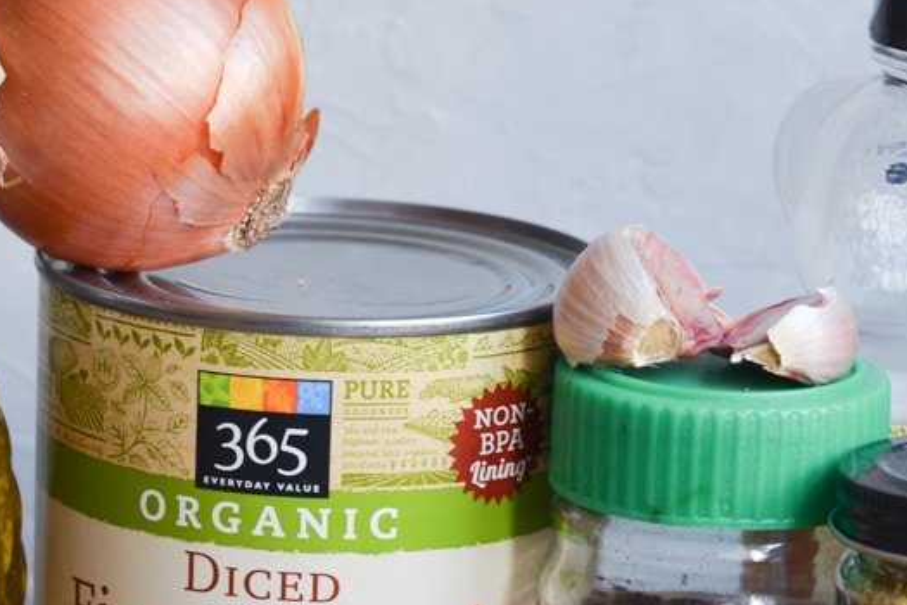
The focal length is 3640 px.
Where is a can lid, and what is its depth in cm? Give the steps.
Pixel: (353, 275)
Endpoints: (59, 289), (581, 251)
Size in the image = √((581 − 59)² + (289 − 251)²) = 523 px
Physical size ≈ 9.7 cm
Distance = focal length × physical size ÷ size in the image = 3640 × 9.7 ÷ 523 = 67.5 cm
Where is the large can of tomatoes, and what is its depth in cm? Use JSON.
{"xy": [291, 600], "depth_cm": 64.9}
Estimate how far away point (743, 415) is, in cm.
62.8
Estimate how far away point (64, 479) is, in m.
0.66
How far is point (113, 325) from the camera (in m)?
0.64
